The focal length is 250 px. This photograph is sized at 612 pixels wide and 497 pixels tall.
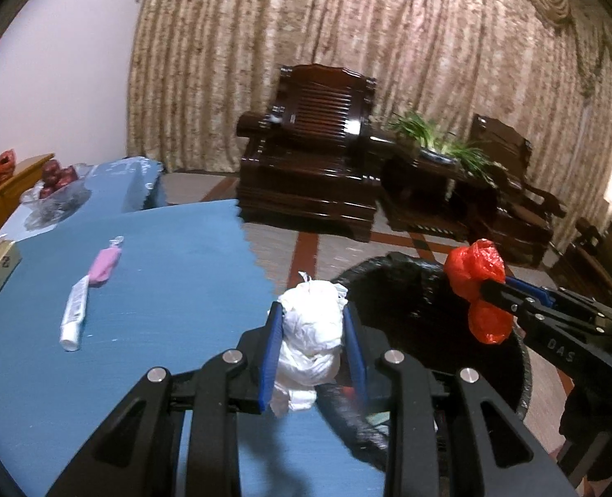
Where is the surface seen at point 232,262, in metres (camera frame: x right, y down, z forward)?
(-0.121, 0.022, 0.403)

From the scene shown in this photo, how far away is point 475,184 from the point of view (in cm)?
138.4

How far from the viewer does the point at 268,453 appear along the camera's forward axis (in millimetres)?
178

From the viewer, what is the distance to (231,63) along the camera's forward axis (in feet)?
5.309

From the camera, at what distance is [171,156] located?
6.668 feet

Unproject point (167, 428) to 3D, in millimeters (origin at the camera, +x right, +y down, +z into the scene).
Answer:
(-39, 49, 49)

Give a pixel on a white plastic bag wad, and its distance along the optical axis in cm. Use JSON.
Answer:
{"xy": [311, 333], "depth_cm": 10.6}

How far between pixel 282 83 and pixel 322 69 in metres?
0.310

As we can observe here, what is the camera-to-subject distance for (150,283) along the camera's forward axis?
332 mm

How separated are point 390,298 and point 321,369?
13.18 inches

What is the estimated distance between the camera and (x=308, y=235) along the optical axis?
4.688 feet

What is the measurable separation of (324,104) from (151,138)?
164.9 cm

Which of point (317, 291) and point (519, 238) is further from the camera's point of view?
point (519, 238)

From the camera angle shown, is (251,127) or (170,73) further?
(170,73)

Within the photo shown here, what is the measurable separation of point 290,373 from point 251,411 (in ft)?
0.159

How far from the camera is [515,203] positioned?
132.3 cm

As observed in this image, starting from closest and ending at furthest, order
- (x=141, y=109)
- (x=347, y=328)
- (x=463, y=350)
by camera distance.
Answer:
(x=347, y=328), (x=463, y=350), (x=141, y=109)

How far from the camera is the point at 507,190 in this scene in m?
1.232
